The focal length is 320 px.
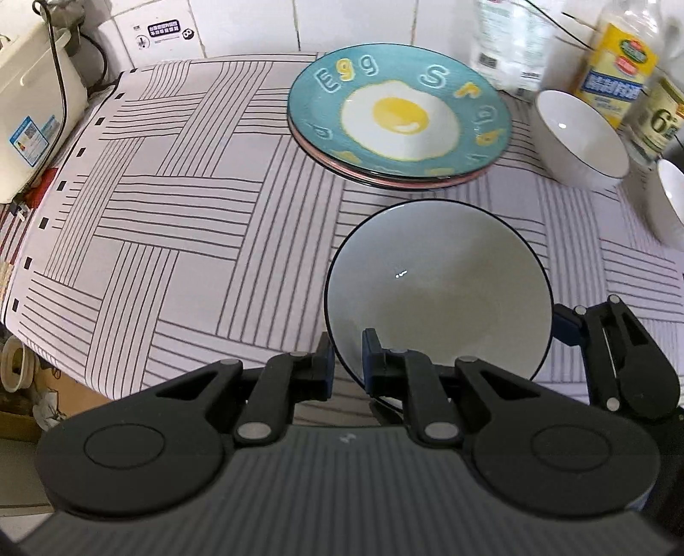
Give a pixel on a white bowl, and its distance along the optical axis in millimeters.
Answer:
[576,132], 256 millimeters

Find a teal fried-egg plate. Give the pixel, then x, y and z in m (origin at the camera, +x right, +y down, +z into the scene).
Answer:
[397, 115], at (0.050, -0.139, 0.266)

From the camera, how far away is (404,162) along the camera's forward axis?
0.246 m

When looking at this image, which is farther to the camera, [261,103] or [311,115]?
[261,103]

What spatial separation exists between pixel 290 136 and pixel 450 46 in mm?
244

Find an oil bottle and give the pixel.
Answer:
(616, 59)

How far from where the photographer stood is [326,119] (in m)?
0.260

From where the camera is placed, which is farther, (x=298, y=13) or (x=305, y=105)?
(x=298, y=13)

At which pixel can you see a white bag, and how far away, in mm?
(508, 46), 252 mm

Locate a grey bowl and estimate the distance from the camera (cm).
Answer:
(440, 291), 17.5 cm

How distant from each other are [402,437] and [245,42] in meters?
0.476

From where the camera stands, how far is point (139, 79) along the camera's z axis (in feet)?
1.154

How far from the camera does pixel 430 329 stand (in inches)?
6.63

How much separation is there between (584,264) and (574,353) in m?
0.084

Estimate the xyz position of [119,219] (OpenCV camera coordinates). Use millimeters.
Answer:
(-219, -48, 256)

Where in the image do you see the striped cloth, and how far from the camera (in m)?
[170,213], 0.257 m

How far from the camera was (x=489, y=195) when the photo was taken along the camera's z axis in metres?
0.255

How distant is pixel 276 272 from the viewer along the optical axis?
234mm

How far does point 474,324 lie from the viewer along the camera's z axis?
167 millimetres

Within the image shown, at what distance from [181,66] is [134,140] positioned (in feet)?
0.515

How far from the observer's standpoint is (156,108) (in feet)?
1.052

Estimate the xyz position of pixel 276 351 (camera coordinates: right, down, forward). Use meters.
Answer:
(-0.045, 0.058, 0.213)

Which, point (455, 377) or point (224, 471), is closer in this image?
point (224, 471)
